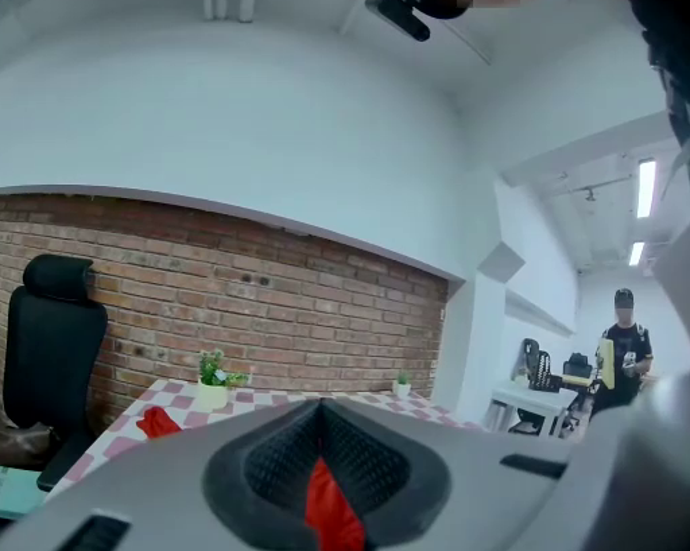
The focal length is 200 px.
**Question:** Please compute the straight-line distance between the surface at (x=353, y=383) and the small potted plant at (x=213, y=379). Report lengths in cm. Leave out the unit.
**Answer:** 63.3

**Question:** Which is nearer to the camera, would you say: the surface at (x=353, y=383) or the small potted plant at (x=213, y=379)?
**Answer:** small potted plant at (x=213, y=379)

**Question:** I need the actual distance from the surface at (x=431, y=295) to the surface at (x=291, y=361), not the on-screen one. Report lengths in cm. Leave out the unit.
**Answer:** 87.2

**Question:** Estimate depth: the surface at (x=431, y=295). Report lengths in cm. Leave out the unit.
**Answer:** 117.9

**Question:** Find which of the surface at (x=338, y=165) and the surface at (x=461, y=146) lies farther from the camera.
**Answer:** surface at (x=461, y=146)

**Question:** Work out how far the surface at (x=338, y=165) is from the surface at (x=136, y=380). Report lengths in cm. Leave out the unit.
**Answer:** 120.5

**Question:** What depth does the camera see the surface at (x=406, y=286) at in cm? Leave out the unit.
**Answer:** 109.3

